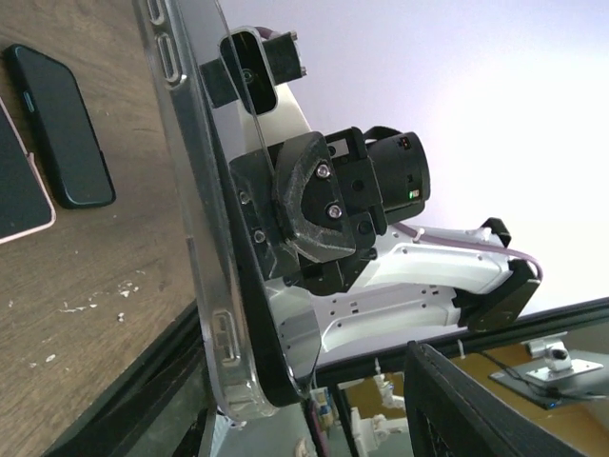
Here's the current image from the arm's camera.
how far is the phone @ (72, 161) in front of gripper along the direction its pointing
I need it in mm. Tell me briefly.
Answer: Around 275 millimeters forward.
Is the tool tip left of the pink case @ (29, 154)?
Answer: no
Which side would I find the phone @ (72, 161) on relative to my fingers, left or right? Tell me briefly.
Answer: Looks like left.
